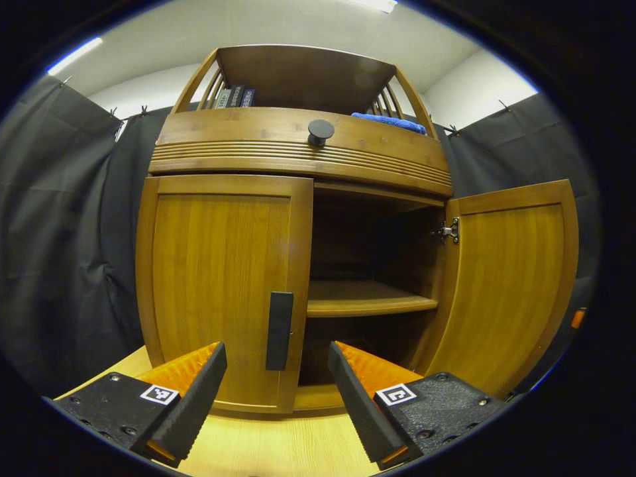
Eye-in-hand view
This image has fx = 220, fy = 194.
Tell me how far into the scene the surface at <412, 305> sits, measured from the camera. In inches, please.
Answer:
around 14.5in
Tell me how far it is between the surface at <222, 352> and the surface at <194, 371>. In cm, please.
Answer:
around 4.2cm
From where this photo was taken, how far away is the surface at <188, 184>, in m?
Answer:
around 0.275m
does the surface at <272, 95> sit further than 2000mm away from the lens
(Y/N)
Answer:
N
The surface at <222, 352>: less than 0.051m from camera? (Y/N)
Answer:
N
